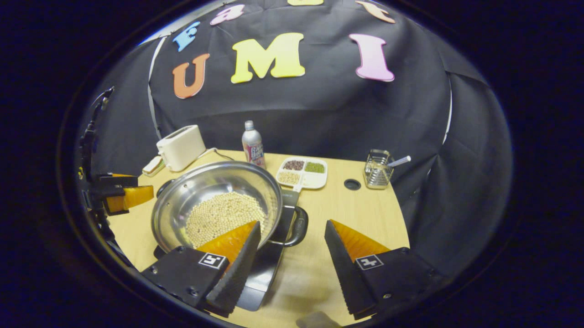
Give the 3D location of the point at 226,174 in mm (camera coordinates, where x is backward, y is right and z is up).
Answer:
(-307, -149, -18)

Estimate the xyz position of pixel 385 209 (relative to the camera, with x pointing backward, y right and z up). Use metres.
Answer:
(-0.315, 0.247, -0.127)

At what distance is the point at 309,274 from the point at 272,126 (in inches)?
24.32

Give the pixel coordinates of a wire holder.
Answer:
(378, 169)

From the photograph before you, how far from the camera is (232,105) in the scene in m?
0.59

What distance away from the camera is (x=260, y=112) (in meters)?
0.59

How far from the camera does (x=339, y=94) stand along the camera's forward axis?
1.564 ft

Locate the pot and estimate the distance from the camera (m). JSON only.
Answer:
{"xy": [216, 205], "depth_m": 0.275}

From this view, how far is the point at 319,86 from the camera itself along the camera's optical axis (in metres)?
0.48

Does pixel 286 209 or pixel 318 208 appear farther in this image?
pixel 318 208

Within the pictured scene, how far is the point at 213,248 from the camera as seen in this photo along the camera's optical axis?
8.3 cm

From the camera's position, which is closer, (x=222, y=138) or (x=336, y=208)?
(x=336, y=208)

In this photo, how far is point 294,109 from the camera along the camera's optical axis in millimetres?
556

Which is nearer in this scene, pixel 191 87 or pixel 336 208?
pixel 336 208

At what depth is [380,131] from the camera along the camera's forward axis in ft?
1.70

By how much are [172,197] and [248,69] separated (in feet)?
2.04

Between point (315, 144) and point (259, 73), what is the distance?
44.1cm

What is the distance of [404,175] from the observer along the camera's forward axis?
60.5 cm

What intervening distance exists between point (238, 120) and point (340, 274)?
0.72 m
